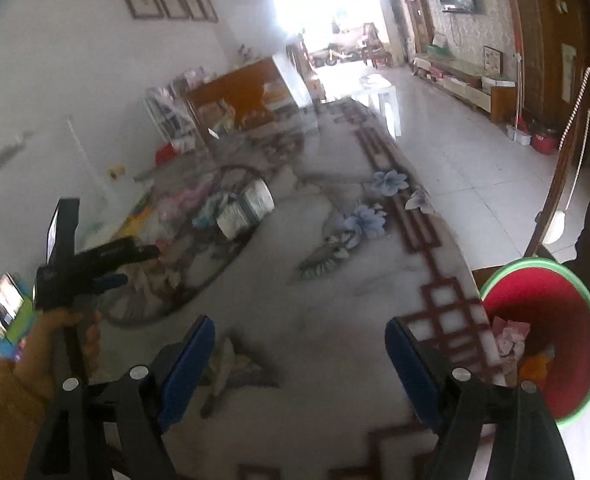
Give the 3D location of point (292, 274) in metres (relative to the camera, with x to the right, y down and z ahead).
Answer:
(-0.004, 0.041, 0.312)

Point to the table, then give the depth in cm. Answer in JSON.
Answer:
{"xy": [342, 306], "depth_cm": 26.0}

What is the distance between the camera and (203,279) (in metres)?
0.355

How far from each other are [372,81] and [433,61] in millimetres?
1525

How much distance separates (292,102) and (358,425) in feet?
2.827

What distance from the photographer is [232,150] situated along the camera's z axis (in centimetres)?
66.8

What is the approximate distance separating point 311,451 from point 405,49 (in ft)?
17.933

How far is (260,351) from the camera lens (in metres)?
0.253

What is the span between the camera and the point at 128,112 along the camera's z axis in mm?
946

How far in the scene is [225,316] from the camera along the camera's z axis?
0.299 m

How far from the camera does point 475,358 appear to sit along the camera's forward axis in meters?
0.171

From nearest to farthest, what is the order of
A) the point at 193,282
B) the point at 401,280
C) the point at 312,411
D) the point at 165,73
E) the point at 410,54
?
the point at 312,411, the point at 401,280, the point at 193,282, the point at 165,73, the point at 410,54

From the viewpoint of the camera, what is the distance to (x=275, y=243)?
35.9cm

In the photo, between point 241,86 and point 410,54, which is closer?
point 241,86

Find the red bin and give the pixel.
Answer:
(543, 332)

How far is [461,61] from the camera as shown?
2188 millimetres

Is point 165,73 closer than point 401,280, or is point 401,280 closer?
point 401,280

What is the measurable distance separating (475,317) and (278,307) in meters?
0.208

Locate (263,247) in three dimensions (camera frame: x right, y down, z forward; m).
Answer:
(-0.043, 0.010, 0.360)
